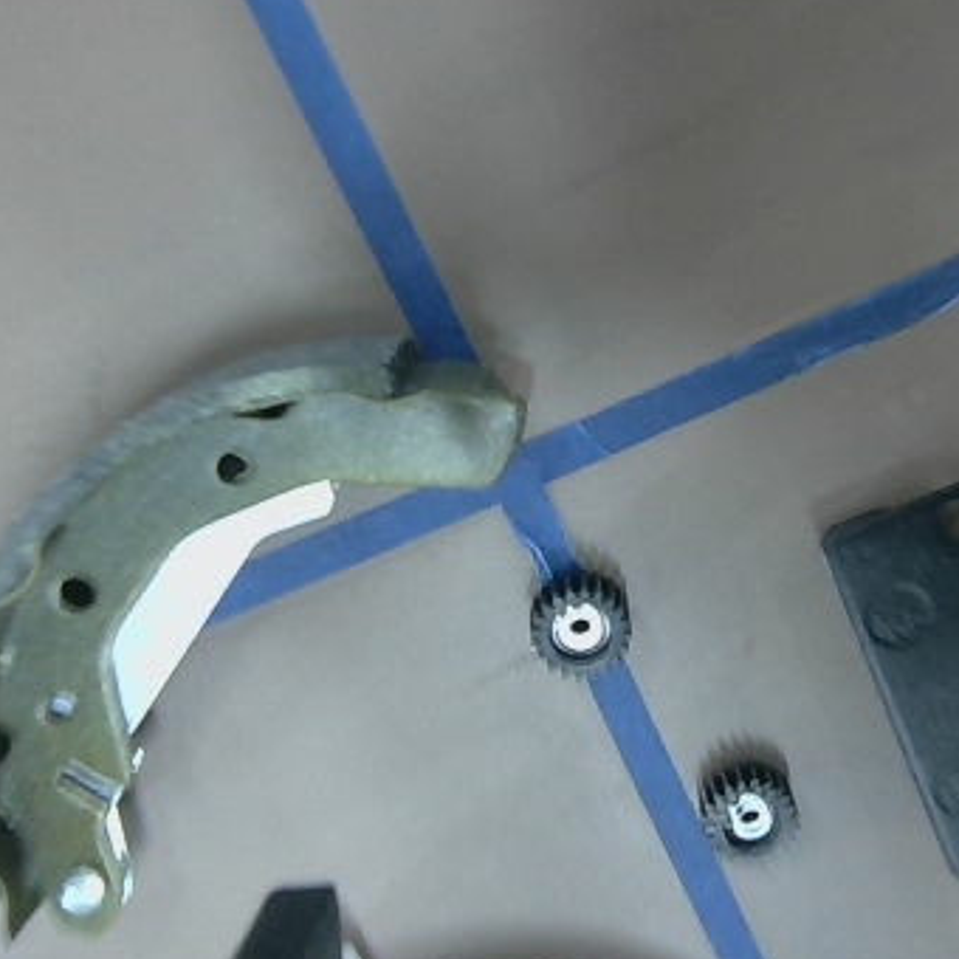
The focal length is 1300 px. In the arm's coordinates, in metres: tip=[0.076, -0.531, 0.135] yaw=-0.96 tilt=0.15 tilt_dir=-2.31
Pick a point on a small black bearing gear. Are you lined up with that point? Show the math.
Small black bearing gear: pixel (579, 616)
Spot straight below the gripper: (662, 541)
Gap right in the image ~ -0.019 m
Gap up in the image ~ -0.013 m
Image right, in the arm's axes = (cos(yaw), sin(yaw)) = (cos(-0.96), sin(-0.96)) = (0.574, -0.819)
Image up, in the arm's axes = (-sin(yaw), cos(yaw)) = (0.819, 0.574)
Move = gap right * image right + gap up * image up = -0.019 * (0.574, -0.819) + (-0.013) * (0.819, 0.574) = (-0.022, 0.008) m
New position = tip + move = (0.076, -0.531) + (-0.022, 0.008) = (0.054, -0.523) m
Length of the move = sqrt((-0.022)**2 + 0.008**2) = 0.023 m
Lined up (within 0.02 m)? 0.023 >= 0.02, so no
